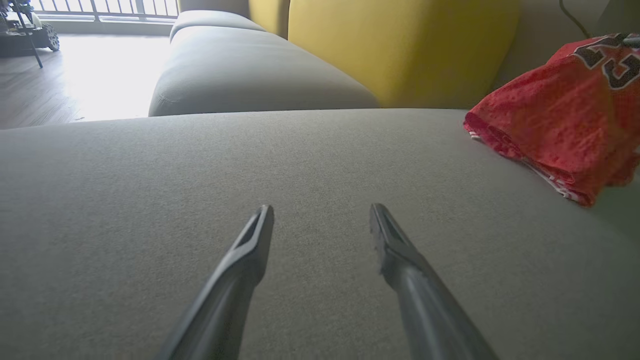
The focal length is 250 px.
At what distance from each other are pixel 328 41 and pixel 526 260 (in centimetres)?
106.0

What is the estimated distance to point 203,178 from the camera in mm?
217

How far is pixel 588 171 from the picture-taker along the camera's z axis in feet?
0.885

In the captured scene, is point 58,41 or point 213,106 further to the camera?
point 58,41

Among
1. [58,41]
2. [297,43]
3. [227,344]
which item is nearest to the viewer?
[227,344]

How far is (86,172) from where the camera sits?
208 mm

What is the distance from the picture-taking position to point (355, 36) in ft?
2.703

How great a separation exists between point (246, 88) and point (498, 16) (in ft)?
2.108

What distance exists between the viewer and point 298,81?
61.2 centimetres

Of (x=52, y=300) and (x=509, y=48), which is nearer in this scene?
(x=52, y=300)

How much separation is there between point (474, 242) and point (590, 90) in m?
0.276

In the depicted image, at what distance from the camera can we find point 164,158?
0.772 feet

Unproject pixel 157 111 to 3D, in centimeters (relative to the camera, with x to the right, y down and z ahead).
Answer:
(-34.1, -16.5, 50.0)

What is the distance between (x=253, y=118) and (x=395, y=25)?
0.550 metres

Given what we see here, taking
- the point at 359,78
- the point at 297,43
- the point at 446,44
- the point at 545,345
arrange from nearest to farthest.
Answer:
the point at 545,345 → the point at 446,44 → the point at 359,78 → the point at 297,43

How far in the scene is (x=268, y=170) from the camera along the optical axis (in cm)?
23.8

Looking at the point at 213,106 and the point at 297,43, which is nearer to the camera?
the point at 213,106

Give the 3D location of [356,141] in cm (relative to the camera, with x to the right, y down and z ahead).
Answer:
(4.5, -6.3, 31.1)

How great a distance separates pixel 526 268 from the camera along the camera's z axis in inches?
7.48

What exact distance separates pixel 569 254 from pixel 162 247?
33.3 cm

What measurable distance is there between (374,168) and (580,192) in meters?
0.247

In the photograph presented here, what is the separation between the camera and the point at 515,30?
2.025 ft

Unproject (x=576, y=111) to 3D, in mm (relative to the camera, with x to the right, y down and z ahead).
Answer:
(322, -100, 294)
